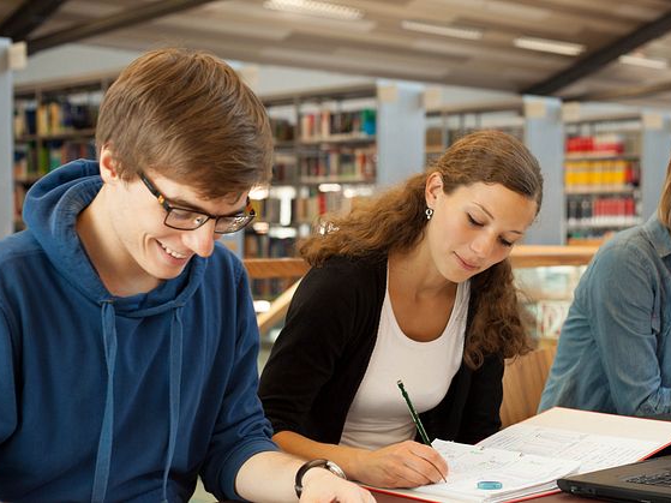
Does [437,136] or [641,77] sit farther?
[641,77]

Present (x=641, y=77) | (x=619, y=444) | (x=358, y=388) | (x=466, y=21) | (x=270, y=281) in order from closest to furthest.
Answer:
(x=619, y=444), (x=358, y=388), (x=270, y=281), (x=466, y=21), (x=641, y=77)

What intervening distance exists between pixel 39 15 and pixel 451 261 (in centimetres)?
948

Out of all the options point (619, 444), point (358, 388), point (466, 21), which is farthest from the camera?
point (466, 21)

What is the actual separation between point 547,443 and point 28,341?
83 centimetres

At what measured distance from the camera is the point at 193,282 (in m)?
1.39

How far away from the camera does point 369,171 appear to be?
9105 mm

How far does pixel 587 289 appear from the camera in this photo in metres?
2.24

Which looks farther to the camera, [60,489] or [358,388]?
[358,388]

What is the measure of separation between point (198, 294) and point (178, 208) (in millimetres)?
281

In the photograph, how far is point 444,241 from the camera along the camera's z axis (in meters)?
1.87

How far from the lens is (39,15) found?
1046 cm

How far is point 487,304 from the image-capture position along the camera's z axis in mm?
2019

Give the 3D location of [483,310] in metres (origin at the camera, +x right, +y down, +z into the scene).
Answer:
(0.29, 0.12, 2.01)

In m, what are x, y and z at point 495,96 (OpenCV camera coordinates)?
(2.45, -2.38, 15.68)

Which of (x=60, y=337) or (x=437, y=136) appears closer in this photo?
(x=60, y=337)

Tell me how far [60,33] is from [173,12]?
126cm

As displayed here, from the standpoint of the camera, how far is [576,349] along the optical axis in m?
2.28

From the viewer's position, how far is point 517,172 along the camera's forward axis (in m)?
1.81

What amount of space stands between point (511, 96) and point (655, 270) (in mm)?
13956

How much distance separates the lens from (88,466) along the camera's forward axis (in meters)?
1.31

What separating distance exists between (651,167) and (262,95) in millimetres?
4187

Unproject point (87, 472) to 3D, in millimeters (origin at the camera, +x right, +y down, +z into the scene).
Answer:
(-315, 280, 1315)
